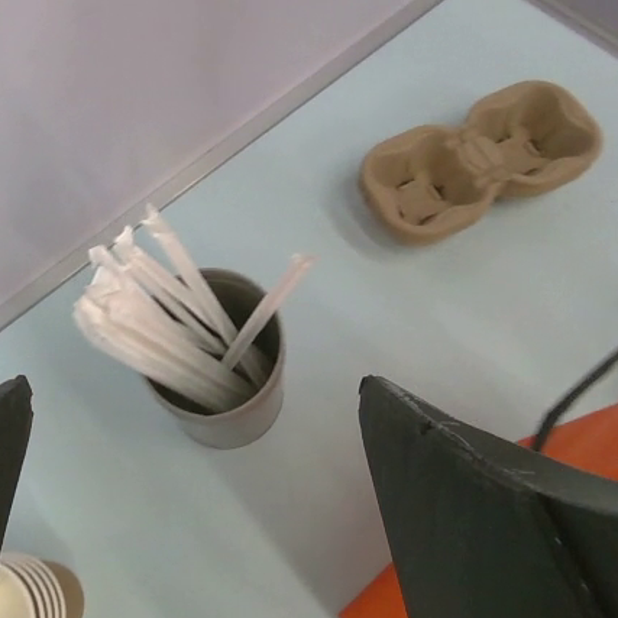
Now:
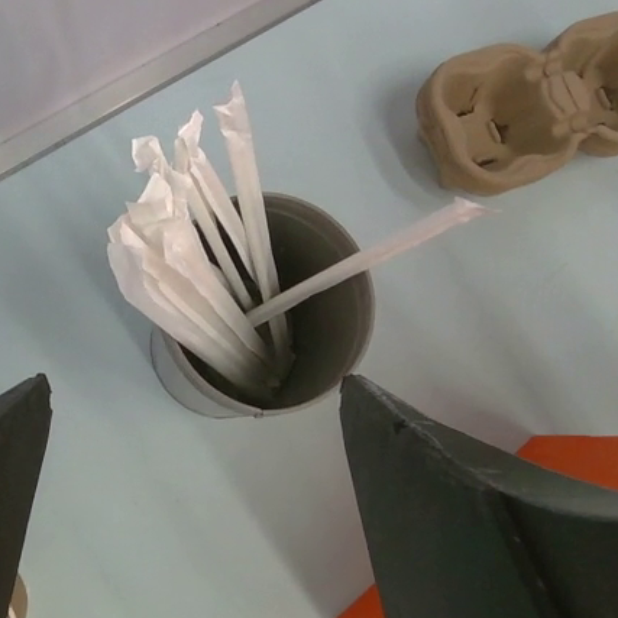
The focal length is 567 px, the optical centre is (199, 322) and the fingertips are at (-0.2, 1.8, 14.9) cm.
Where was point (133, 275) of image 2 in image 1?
[90, 328]
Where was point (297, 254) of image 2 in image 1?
[246, 309]
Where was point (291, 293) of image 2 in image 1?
[241, 336]
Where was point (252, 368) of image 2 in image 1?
[230, 399]
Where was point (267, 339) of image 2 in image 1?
[245, 377]
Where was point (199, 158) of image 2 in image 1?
[137, 253]
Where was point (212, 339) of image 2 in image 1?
[182, 376]
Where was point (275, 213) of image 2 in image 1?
[218, 282]
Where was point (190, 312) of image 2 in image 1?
[155, 356]
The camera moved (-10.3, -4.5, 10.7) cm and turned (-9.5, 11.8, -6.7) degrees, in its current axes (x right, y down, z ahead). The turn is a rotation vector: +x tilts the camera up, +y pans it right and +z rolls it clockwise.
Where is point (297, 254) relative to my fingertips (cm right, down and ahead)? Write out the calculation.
Match in image 1: (246, 309)
Lens distortion: small
Without the rotation = (246, 309) rotated by (9.5, -11.8, 6.7) degrees = (135, 212)
Parallax in x = 135 - 297 = -162 px
Pixels from centre = 135 - 199 = -64 px
Depth = (focal length * move right - pixels from centre * move ahead) / parallax = (567 * (-10.3) - (-64) * 10.7) / (-162) = (-5840.1 - (-684.8)) / (-162) = -5155.3 / (-162) = 31.8 cm
Right of the camera = (x - centre x) * depth / focal length = (297 - 199) * 31.8 / 567 = 5.5 cm
Down from the camera = (y - centre y) * depth / focal length = (254 - 322) * 31.8 / 567 = -3.8 cm
From the fingertips = (right, down, depth) - fingertips = (5.5, -3.8, 31.8) - (-0.2, 1.8, 14.9) = (5.7, -5.6, 16.9) cm
Between the fingers? no
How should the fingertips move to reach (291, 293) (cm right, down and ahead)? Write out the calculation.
Match in image 1: (241, 336)
Lens distortion: small
Without the rotation = (241, 336) rotated by (9.5, -11.8, 6.7) degrees = (127, 239)
Parallax in x = 127 - 291 = -164 px
Pixels from centre = 127 - 199 = -72 px
Depth = (focal length * move right - pixels from centre * move ahead) / parallax = (567 * (-10.3) - (-72) * 10.7) / (-164) = (-5840.1 - (-770.4)) / (-164) = -5069.7 / (-164) = 30.9 cm
Right of the camera = (x - centre x) * depth / focal length = (291 - 199) * 30.9 / 567 = 5.0 cm
Down from the camera = (y - centre y) * depth / focal length = (293 - 322) * 30.9 / 567 = -1.6 cm
From the fingertips = (right, down, depth) - fingertips = (5.0, -1.6, 30.9) - (-0.2, 1.8, 14.9) = (5.2, -3.4, 16.0) cm
Between the fingers? no
